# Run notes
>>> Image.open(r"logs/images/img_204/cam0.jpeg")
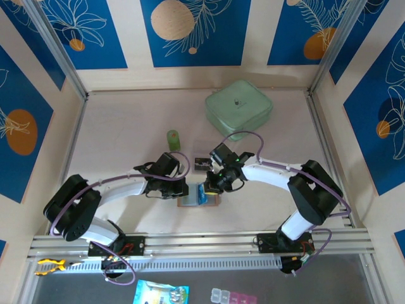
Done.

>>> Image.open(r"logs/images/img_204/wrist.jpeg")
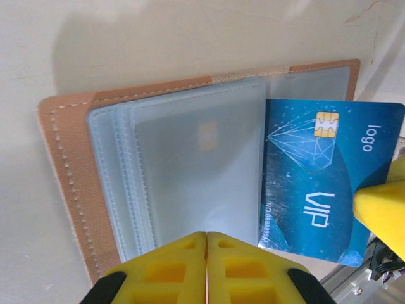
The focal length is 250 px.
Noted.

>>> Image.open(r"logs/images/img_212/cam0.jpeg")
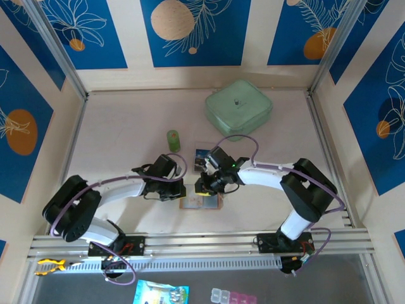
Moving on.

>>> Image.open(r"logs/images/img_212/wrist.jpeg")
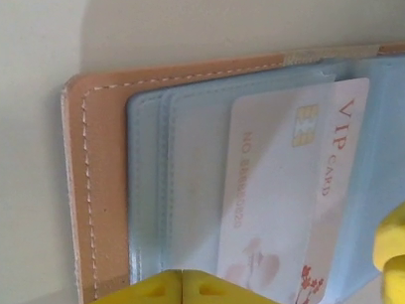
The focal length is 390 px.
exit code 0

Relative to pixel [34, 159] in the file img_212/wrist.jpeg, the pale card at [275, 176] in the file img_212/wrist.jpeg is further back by 3.7 cm.
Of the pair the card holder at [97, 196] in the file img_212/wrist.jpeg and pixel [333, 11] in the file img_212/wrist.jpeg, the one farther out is pixel [333, 11] in the file img_212/wrist.jpeg.
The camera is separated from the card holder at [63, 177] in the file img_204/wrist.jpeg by 7.8 cm.
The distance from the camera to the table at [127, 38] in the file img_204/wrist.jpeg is 7.7 cm.
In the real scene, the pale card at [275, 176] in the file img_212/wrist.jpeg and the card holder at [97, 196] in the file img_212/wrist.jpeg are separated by 5.3 cm, point to point.
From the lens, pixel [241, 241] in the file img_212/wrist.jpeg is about 11.4 cm away.
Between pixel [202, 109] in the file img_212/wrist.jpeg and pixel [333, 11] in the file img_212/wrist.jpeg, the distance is 5.4 cm.
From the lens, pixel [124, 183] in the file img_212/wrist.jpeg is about 8.3 cm away.
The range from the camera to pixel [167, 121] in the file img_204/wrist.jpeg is 8.8 cm.
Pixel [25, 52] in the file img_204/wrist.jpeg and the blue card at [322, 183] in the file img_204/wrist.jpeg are 11.5 cm apart.
